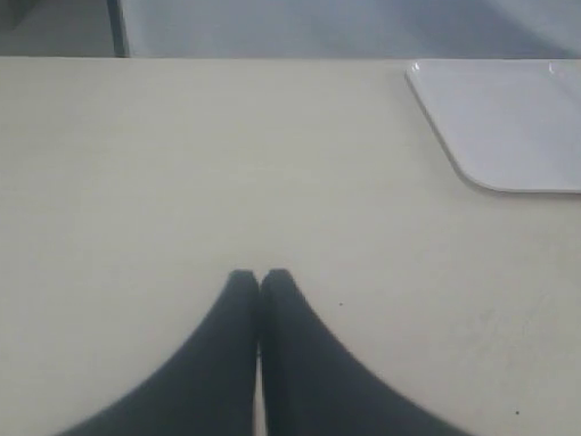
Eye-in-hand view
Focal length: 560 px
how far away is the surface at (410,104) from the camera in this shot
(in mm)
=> ~581mm.
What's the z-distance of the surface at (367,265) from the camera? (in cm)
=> ~39.0cm.
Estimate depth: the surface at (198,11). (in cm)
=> ~79.1cm.
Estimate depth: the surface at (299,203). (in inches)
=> ~17.3in.
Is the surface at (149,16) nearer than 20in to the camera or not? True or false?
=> False.
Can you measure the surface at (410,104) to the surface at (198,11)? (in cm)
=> ~37.9cm.
